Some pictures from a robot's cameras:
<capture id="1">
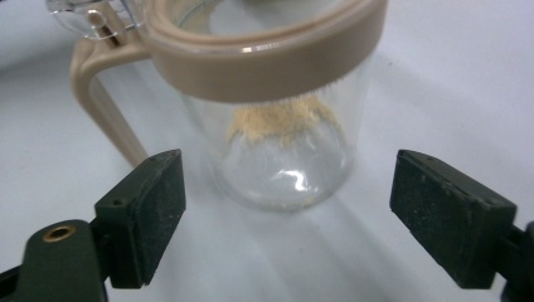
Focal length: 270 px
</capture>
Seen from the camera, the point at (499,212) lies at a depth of 6.0 cm.
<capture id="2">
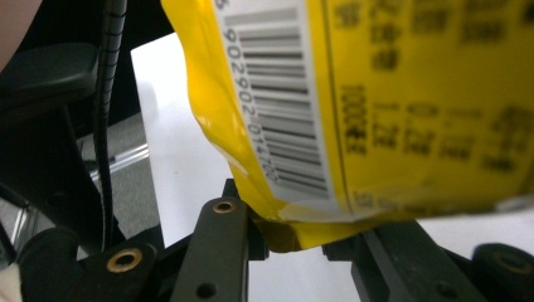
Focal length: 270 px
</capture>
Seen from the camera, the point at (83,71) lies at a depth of 22.5 cm.
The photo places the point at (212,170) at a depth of 20.6 cm.
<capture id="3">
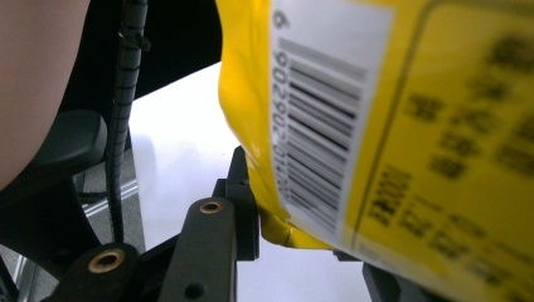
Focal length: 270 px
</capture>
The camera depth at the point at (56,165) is 22.6 cm.
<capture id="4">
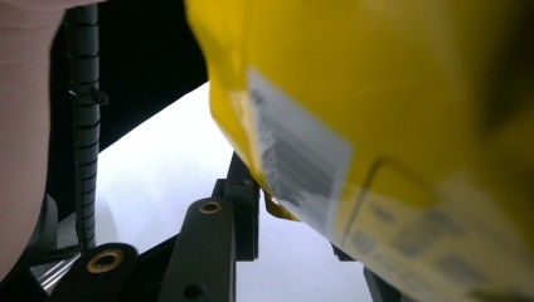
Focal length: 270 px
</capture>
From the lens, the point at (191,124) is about 35.7 cm away.
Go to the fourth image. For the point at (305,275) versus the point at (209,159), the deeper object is the point at (209,159).
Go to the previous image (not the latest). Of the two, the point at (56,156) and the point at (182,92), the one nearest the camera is the point at (56,156).
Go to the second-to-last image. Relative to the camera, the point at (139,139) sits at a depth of 32.6 cm.
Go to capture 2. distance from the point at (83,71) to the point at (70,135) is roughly 10.7 cm
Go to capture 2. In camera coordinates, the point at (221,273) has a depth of 5.4 cm.
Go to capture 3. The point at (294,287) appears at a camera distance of 17.5 cm.
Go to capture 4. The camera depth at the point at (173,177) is 30.4 cm.
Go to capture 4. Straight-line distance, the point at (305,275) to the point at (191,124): 23.8 cm.
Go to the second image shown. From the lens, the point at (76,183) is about 32.2 cm away.
